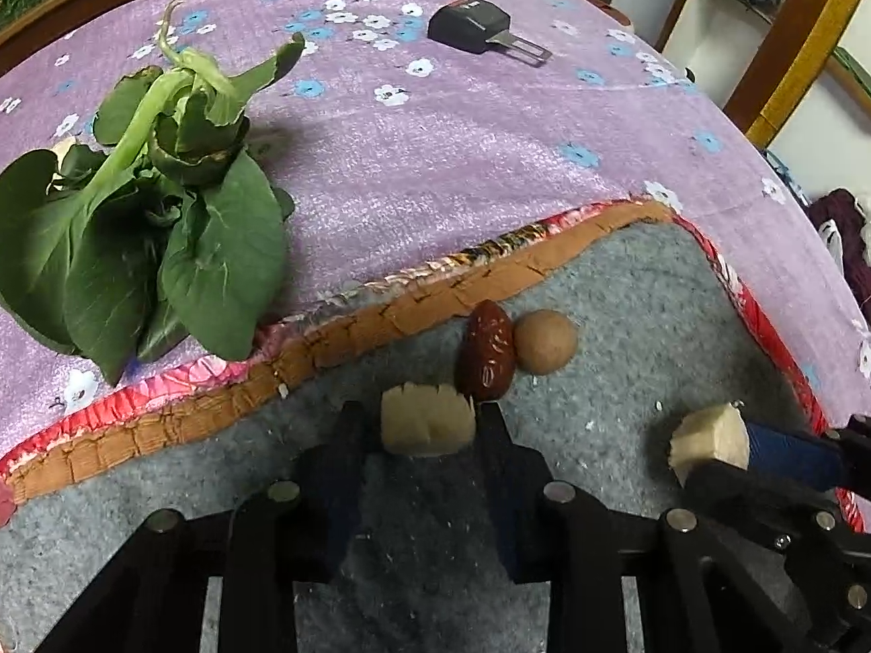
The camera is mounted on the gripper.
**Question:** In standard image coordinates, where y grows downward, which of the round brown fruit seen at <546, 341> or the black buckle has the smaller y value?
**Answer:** The black buckle

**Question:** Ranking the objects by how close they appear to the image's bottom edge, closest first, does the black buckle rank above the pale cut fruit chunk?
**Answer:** No

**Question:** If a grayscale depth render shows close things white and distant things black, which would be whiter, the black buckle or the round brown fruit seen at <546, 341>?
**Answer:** The round brown fruit

